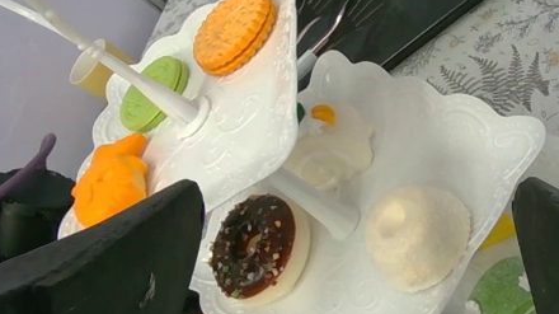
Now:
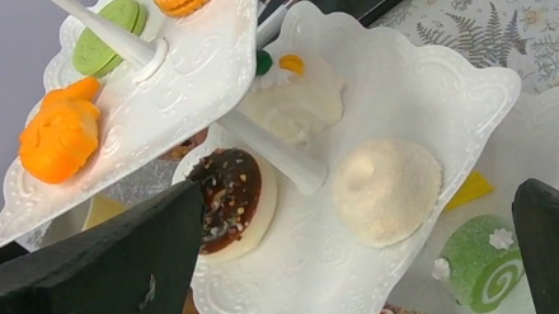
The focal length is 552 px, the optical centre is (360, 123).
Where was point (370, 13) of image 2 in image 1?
[394, 56]
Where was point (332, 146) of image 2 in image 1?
[362, 192]
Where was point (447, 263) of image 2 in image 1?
[478, 305]
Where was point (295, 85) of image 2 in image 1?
[326, 134]
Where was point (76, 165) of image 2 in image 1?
hidden
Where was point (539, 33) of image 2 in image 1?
out of view
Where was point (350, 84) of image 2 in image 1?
[378, 131]
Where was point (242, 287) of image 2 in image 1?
out of view
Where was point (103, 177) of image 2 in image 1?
hidden
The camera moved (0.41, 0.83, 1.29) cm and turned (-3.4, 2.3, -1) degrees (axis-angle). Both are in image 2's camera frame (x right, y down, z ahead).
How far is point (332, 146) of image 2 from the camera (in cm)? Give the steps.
Match in image 1: (362, 192)
Lens distortion: small
With the camera's turn undone = (362, 192) rotated by (3.4, -2.3, 1) degrees = (339, 159)
Parallax in y = 159 - 146 = 13 px
Pixels from centre = 159 - 123 = 36 px
Depth = (focal length · move down - pixels from centre · move ahead) / parallax = (552 · 0.83 - 36 · 1.29) / 13 = (458.16 - 46.44) / 13 = 411.72 / 13 = 31.7 cm
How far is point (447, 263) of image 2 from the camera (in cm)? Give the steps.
Match in image 1: (478, 305)
Lens distortion: small
With the camera's turn undone = (478, 305) rotated by (3.4, -2.3, 1) degrees = (450, 270)
Parallax in y = 270 - 263 = 7 px, too small to triangulate
Estimated depth ≈ 34.7 cm
